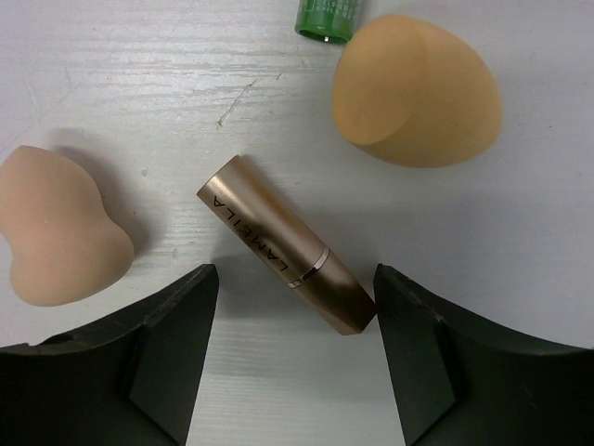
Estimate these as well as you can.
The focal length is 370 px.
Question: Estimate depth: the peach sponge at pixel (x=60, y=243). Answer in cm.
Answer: Close to 12 cm.

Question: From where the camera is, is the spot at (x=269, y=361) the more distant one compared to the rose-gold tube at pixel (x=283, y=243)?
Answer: yes

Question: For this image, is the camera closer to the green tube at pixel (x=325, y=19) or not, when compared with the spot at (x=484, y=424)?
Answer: no

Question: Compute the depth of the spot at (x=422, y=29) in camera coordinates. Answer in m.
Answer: About 0.09 m.

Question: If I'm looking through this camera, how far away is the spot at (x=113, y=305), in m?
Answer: I'd estimate 0.16 m.

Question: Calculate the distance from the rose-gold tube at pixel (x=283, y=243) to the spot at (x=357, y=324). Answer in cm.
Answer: It's about 4 cm.

